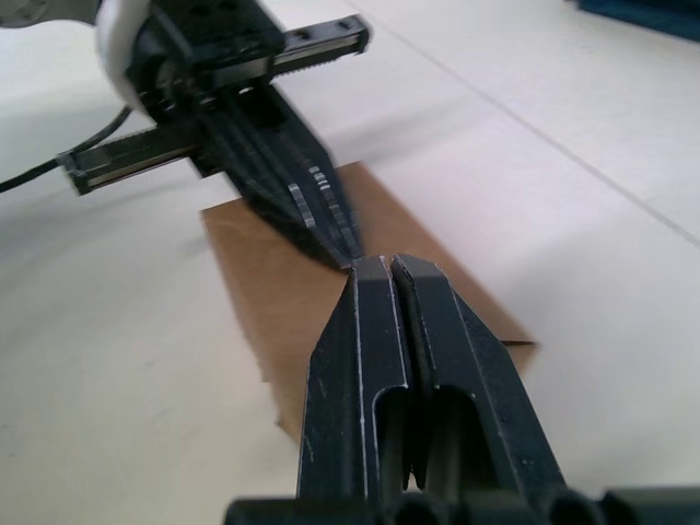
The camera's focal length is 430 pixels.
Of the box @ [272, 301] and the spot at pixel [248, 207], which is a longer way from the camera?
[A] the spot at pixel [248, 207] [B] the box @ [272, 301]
A
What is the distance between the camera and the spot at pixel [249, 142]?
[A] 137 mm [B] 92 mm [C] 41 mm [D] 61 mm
A
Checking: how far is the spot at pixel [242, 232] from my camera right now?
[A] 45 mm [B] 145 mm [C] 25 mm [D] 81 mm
B
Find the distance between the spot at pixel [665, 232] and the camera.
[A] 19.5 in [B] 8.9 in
B
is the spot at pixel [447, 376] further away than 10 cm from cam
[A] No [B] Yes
A
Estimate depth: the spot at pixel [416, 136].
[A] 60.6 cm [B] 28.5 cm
B
